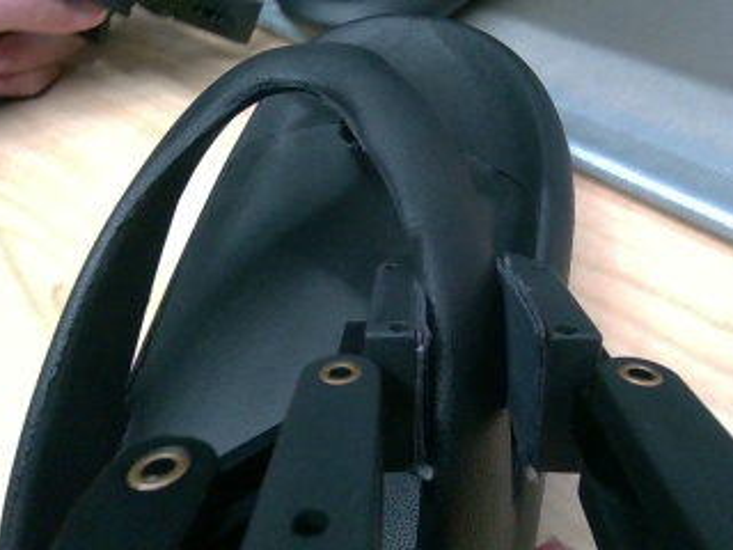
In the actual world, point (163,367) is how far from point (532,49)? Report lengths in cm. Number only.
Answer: 21.9
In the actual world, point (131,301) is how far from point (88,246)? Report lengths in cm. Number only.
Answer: 6.7
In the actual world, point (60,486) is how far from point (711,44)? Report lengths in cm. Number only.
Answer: 31.2
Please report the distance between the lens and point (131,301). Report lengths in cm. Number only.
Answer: 15.9
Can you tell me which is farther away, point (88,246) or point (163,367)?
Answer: point (88,246)
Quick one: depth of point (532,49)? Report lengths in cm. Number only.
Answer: 24.2
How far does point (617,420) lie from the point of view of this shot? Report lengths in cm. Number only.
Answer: 6.1
